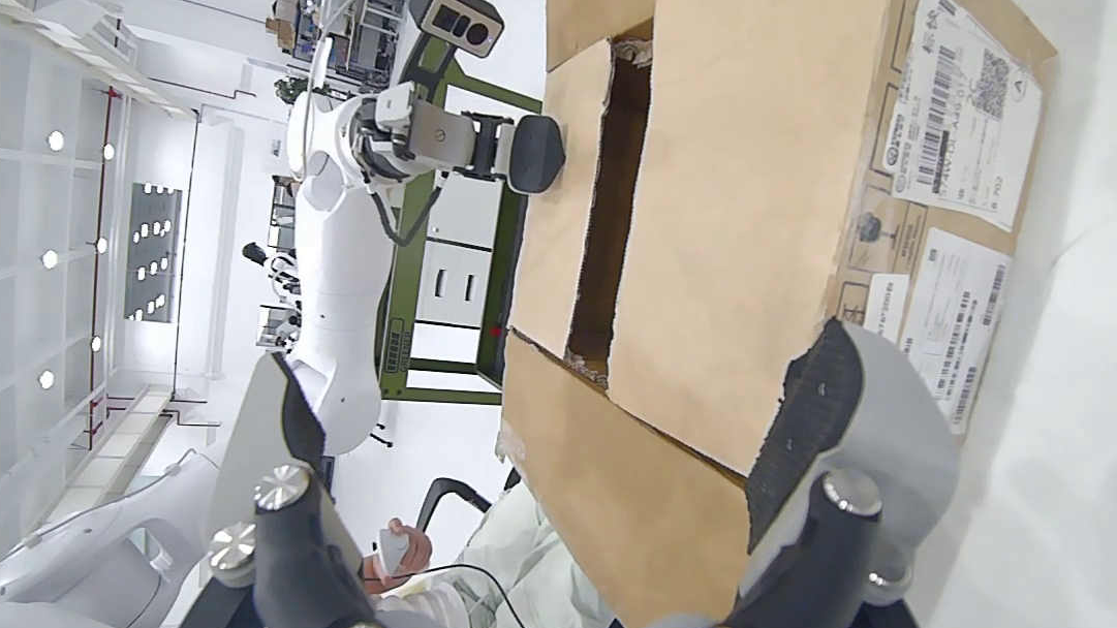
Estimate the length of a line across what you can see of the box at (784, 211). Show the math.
Actual span ≈ 30.0 cm
Edges: (548, 191), (1016, 232)
Apparent span = √((1016 - 548)² + (232 - 191)²) = 470 px
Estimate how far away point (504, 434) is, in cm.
47.0
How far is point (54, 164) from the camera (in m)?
5.09
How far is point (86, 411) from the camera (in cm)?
590.3
